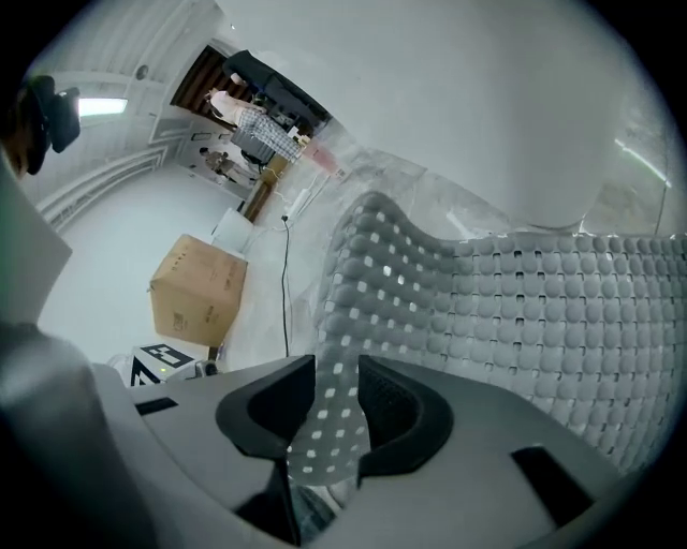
So how far away from us is the spot at pixel (437, 209) in this picture? (Unit: cm) Leave out the unit. 25.1
How far from the spot at pixel (206, 288) is the spot at pixel (326, 156)? (Unit: cm) Leave out the unit. 113.2
When you look at this picture and think about how far things are from the camera, which would you say is nearer, the spot at pixel (405, 203) or the spot at pixel (208, 218)? spot at pixel (405, 203)
What distance separates the spot at pixel (206, 288) from the camera? (Unit: cm) Leave out the unit. 95.4
What's the depth to the spot at pixel (326, 156)? (Unit: cm) Leave out the unit. 47.6
What depth does the camera see the spot at pixel (272, 179) at? (Unit: cm) Leave out the unit. 253.8
Is distance camera to the spot at pixel (273, 178) smaller than 100 cm? Nope.
